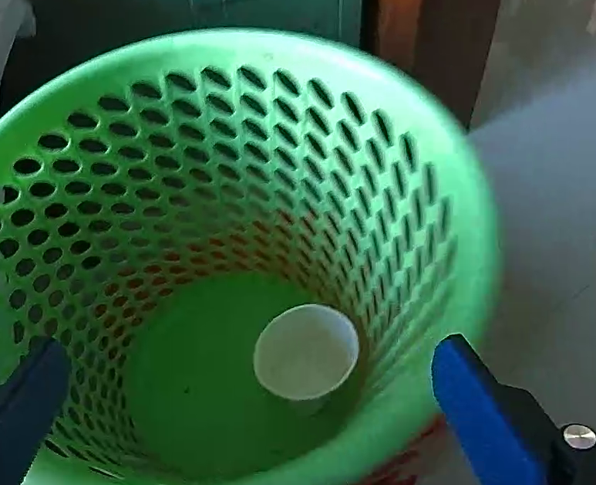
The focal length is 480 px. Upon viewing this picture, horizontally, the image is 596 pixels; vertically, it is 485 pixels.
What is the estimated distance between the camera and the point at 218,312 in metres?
0.404

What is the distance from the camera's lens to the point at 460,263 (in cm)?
19.1

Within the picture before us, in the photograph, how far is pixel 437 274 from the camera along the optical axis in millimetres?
222

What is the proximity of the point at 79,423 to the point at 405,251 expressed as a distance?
0.214 meters

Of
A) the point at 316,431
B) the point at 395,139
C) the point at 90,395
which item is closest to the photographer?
the point at 395,139

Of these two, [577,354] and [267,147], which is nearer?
[267,147]

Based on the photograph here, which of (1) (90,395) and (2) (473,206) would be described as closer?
(2) (473,206)

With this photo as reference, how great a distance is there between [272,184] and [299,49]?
0.112 m

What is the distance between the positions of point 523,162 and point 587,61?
33.18 inches

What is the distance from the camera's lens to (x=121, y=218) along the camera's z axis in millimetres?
326

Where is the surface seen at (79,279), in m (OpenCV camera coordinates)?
(-0.154, 0.028, 0.311)

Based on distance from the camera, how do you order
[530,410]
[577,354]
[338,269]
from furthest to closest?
[577,354] > [338,269] > [530,410]

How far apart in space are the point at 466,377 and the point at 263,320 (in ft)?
1.024

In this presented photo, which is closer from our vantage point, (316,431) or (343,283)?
(316,431)

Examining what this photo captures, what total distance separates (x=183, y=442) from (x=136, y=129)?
0.232 m

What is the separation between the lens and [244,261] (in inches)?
16.44

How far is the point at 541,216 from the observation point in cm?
114.7

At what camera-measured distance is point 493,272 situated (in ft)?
0.574

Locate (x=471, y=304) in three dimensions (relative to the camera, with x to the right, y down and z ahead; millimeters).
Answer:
(64, 23, 167)

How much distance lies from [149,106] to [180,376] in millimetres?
214

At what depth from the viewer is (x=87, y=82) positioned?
258 millimetres

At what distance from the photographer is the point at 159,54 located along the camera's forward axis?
27.1 centimetres

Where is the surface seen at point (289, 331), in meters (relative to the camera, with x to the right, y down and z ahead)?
(-0.005, 0.063, 0.331)
